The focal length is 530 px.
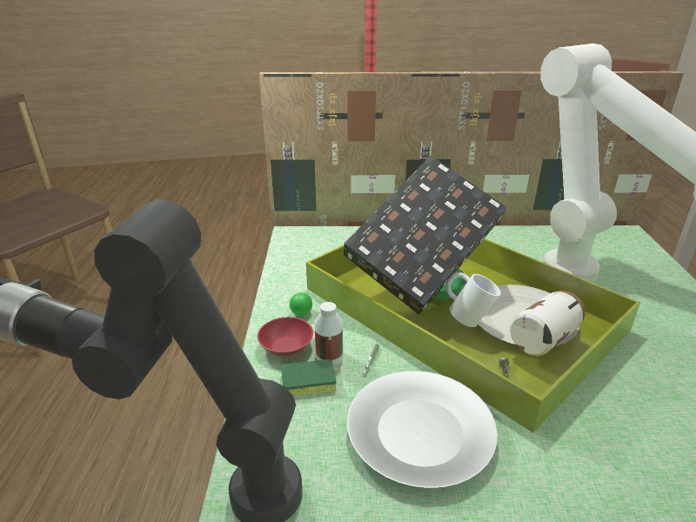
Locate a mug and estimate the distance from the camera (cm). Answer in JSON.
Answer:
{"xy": [472, 298], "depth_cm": 105.2}

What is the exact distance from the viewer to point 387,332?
1091mm

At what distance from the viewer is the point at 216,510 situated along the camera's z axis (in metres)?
0.770

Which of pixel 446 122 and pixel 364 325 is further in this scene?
pixel 446 122

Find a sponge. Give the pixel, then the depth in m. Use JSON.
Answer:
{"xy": [309, 377], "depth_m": 0.972}

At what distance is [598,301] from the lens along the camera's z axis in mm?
1150

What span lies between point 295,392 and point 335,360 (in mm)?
110

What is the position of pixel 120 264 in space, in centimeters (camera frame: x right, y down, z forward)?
(-24.0, 0.3, 55.5)

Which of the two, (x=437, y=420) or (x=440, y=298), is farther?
(x=440, y=298)

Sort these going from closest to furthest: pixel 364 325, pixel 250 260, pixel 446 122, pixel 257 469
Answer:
1. pixel 257 469
2. pixel 364 325
3. pixel 446 122
4. pixel 250 260

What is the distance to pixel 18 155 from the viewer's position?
2.082 metres

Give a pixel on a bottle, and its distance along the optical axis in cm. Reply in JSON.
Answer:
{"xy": [329, 334], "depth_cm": 99.2}

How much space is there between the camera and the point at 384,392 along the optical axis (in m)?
0.952

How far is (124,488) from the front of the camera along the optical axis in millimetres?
1511

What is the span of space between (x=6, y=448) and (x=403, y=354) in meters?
1.360

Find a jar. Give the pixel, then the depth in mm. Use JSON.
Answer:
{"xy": [547, 323], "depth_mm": 975}

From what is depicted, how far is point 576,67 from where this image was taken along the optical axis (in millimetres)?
1101

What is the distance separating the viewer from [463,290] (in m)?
1.077

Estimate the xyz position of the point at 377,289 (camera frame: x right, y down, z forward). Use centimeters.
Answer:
(7.0, 6.8, 125.8)

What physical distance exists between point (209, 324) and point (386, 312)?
1.690ft

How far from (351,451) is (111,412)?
1.214 metres
